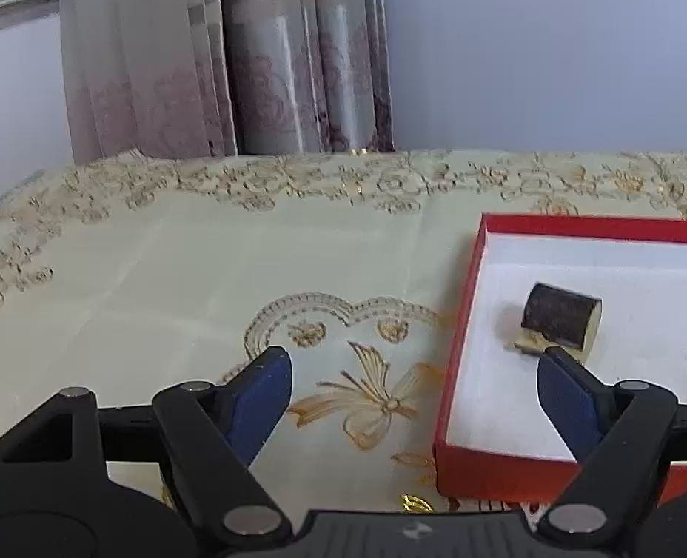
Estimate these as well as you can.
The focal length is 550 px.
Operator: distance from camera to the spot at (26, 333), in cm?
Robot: roughly 33.3 cm
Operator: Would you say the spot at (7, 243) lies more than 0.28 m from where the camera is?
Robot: yes
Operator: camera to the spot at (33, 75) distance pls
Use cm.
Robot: roughly 74.8 cm
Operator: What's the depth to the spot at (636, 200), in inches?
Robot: roughly 15.4 in
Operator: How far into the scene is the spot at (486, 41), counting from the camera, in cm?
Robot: roughly 104.2 cm
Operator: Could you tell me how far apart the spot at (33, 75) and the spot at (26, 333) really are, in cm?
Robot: roughly 61.6 cm
